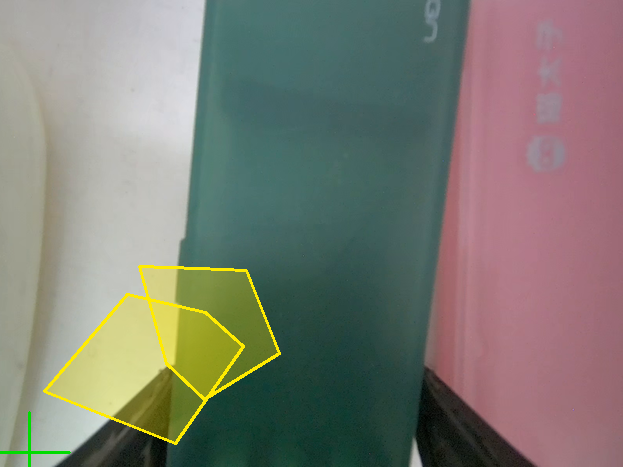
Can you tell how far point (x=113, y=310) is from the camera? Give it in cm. Approx. 9.0 centimeters
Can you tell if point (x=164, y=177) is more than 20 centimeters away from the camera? No
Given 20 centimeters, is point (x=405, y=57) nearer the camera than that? Yes
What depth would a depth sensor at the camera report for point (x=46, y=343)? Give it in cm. Approx. 8.8 centimeters
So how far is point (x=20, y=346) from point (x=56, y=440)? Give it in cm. Approx. 3.6 centimeters
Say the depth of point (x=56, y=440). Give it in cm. Approx. 9.0 centimeters
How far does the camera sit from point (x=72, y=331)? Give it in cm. Approx. 8.8 centimeters
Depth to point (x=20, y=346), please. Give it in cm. Approx. 8.6 centimeters
